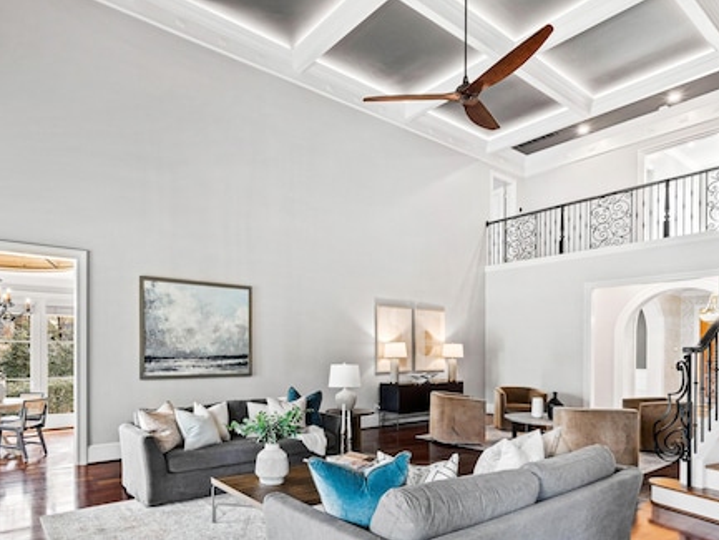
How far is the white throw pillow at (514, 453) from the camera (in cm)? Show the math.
Edge pixels: (496, 461), (530, 461)
True size ≈ 17.5 cm
Size in pixels = 530 - 496 = 34 px
Focal length ≈ 500 px
Distance from the camera = focal length × true size / size in pixels = 500 × 17.5 / 34 = 257.4 cm
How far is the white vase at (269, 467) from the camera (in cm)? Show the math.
Edge pixels: (270, 443), (270, 485)
True size ≈ 28.8 cm
Size in pixels = 485 - 443 = 42 px
Distance from the camera = focal length × true size / size in pixels = 500 × 28.8 / 42 = 342.9 cm
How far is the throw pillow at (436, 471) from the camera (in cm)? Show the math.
Edge pixels: (408, 474), (459, 464)
True size ≈ 26.9 cm
Size in pixels = √((459 - 408)² + (474 - 464)²) = 52 px
Distance from the camera = focal length × true size / size in pixels = 500 × 26.9 / 52 = 258.7 cm
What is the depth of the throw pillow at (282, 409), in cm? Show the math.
Edge pixels: (266, 409), (305, 409)
True size ≈ 39.2 cm
Size in pixels = 305 - 266 = 39 px
Distance from the camera = focal length × true size / size in pixels = 500 × 39.2 / 39 = 502.6 cm
